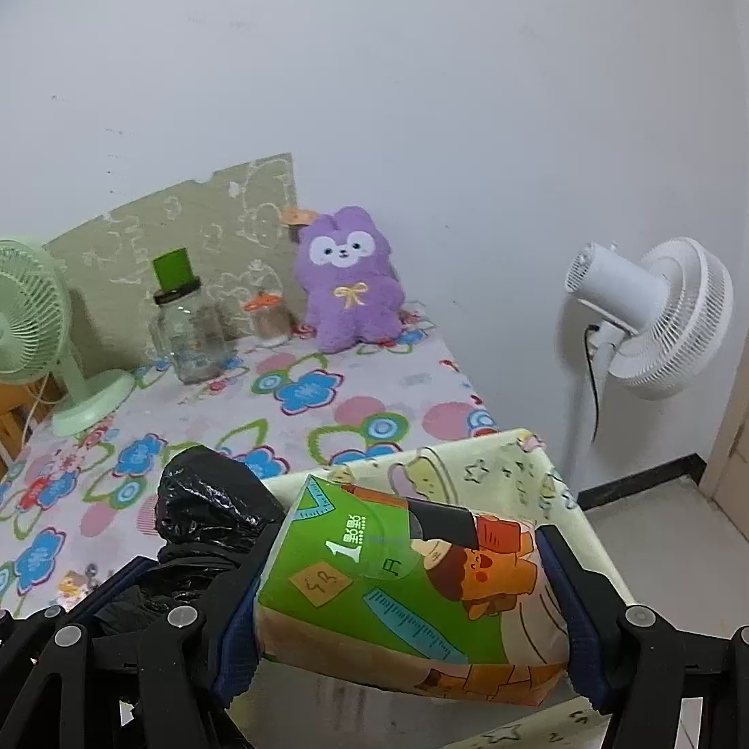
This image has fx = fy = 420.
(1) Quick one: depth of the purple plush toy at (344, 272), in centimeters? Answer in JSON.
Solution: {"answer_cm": 53.0}
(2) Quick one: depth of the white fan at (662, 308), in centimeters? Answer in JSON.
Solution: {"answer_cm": 55.3}
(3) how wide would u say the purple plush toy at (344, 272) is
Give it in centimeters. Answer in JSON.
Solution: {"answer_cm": 12.7}
